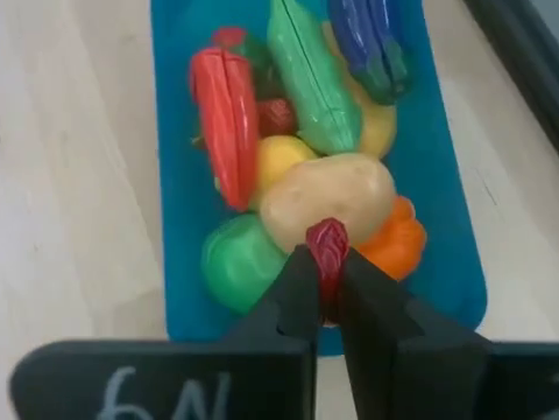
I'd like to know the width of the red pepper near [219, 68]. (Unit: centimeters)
2.6
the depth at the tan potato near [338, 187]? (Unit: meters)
0.152
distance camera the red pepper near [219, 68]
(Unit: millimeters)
173
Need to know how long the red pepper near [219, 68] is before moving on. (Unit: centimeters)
7.8
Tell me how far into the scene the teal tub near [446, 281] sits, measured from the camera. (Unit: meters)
0.166
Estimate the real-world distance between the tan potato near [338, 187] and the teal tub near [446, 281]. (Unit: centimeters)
6.6
